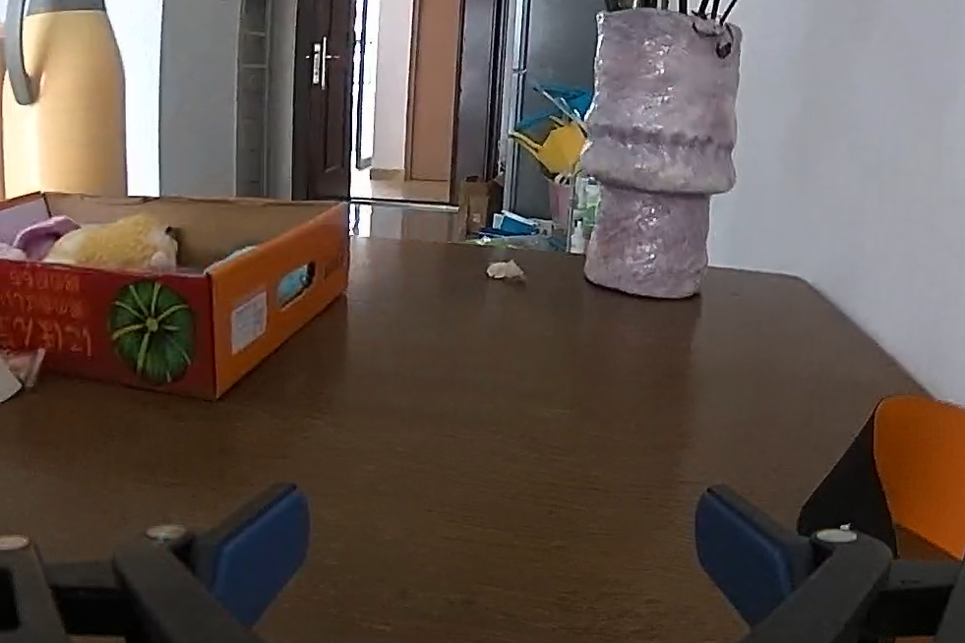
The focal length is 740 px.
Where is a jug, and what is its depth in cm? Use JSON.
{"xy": [62, 108], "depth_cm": 60.2}
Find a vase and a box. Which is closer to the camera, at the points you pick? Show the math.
Vase: at (663, 112), depth ≈ 56.3 cm
Box: at (226, 312), depth ≈ 37.3 cm
Compare the depths: 37.3 < 56.3
Answer: box
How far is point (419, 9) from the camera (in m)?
4.87
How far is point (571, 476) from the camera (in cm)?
33.5
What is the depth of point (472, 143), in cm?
490.2
